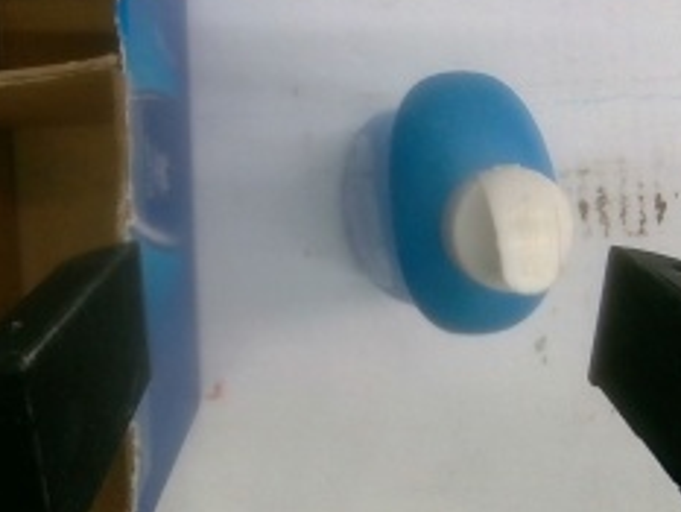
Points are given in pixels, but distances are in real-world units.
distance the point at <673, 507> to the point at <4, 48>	46 cm
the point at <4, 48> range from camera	32 cm
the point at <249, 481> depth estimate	36 cm
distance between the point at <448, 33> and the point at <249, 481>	28 cm
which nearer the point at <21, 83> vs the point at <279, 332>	the point at <21, 83>
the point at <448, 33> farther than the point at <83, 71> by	18 cm
